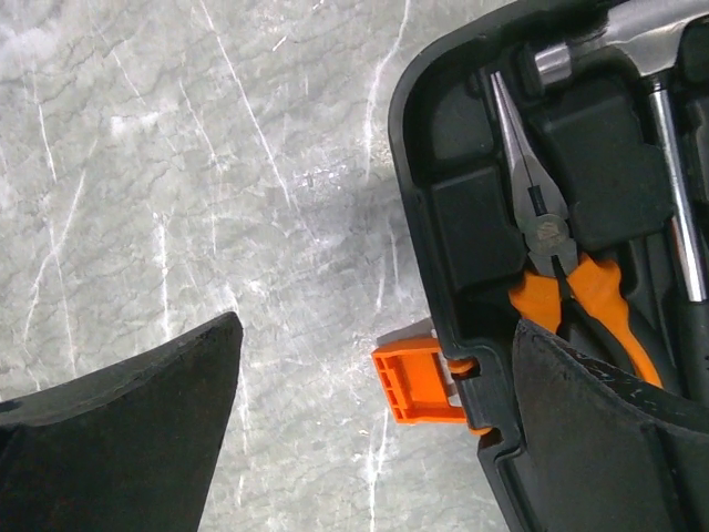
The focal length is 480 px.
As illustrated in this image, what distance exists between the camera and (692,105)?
0.143 meters

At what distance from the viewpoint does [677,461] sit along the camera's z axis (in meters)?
0.057

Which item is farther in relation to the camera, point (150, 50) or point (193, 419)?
point (150, 50)

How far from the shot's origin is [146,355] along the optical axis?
0.358 feet

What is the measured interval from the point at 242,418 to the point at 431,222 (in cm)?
14.2

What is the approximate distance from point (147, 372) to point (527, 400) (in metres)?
0.093

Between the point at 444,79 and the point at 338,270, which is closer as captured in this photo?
the point at 444,79

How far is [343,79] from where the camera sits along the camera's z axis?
187 millimetres

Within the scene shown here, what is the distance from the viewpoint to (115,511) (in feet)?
0.277

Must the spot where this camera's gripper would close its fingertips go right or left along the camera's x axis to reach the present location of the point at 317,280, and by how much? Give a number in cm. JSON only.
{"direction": "left", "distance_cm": 2.3}

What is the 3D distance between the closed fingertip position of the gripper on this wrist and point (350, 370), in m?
0.078

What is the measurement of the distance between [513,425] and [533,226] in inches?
2.96

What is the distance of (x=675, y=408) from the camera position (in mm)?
76

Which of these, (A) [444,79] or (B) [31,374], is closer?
(A) [444,79]

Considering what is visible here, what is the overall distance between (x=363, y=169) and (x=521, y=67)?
0.071 metres

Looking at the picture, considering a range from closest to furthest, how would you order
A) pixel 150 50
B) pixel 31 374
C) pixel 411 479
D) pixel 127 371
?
pixel 127 371 < pixel 150 50 < pixel 411 479 < pixel 31 374

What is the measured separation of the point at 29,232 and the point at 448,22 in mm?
207

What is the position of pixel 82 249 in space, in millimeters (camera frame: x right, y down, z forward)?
(-124, -7, 230)

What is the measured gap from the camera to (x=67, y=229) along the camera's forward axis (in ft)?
0.749

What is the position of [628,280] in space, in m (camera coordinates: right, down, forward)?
(0.103, 0.006, 0.170)

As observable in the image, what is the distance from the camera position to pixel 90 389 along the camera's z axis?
3.53 inches

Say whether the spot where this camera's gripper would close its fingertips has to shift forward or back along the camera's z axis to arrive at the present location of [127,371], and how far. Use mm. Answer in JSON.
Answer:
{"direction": "back", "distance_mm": 50}

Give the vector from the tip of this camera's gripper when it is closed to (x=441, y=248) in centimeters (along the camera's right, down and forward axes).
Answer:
(2.4, -2.4, 1.9)

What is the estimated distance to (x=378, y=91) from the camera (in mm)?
186

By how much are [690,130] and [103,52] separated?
0.730 ft

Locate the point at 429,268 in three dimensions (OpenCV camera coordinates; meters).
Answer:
(0.027, 0.001, 0.170)

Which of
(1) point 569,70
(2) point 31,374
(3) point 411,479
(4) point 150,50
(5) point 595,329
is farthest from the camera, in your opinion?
(2) point 31,374
